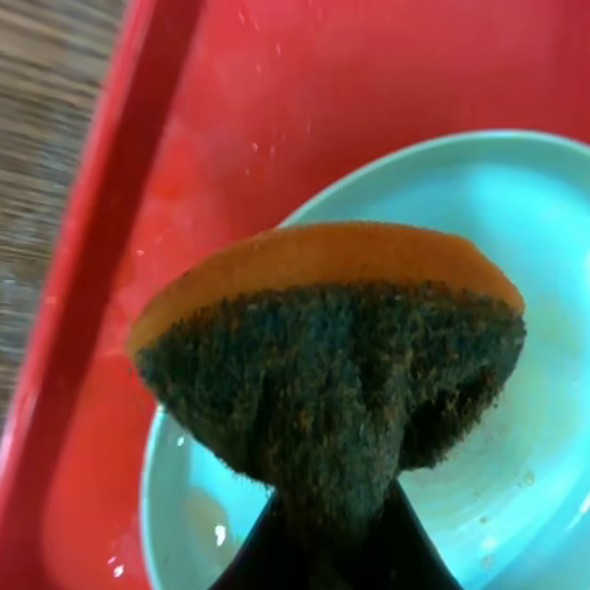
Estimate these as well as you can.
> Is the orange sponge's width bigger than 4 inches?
no
